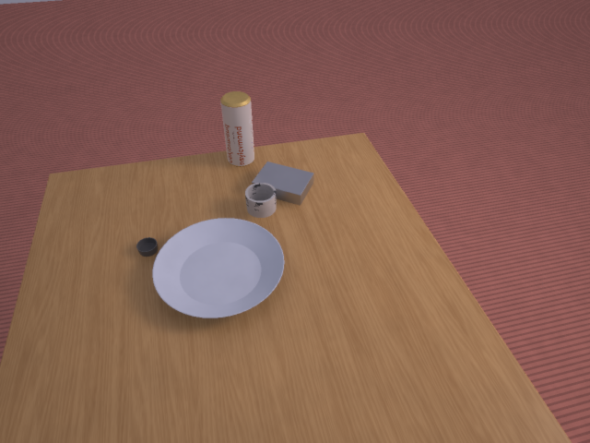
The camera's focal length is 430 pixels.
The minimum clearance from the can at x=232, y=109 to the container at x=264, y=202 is 9.6cm.
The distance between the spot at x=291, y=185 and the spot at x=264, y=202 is 7.3cm.
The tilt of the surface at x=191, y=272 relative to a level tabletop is 0 degrees.
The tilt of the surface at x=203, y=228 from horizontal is 32 degrees.
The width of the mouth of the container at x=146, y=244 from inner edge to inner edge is 2.8cm.
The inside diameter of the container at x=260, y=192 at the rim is 4.4cm.
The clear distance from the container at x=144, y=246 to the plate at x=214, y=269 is 2.0cm.
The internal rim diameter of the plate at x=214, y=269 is 18.7cm.
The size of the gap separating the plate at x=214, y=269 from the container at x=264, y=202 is 3.4cm.
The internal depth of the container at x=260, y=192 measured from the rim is 3.2cm.
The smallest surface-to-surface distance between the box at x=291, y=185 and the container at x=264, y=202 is 0.5cm.
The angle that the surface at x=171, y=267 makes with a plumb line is 61 degrees.
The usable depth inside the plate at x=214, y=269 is 2.0cm.
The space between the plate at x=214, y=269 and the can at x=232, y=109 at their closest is 16.5cm.
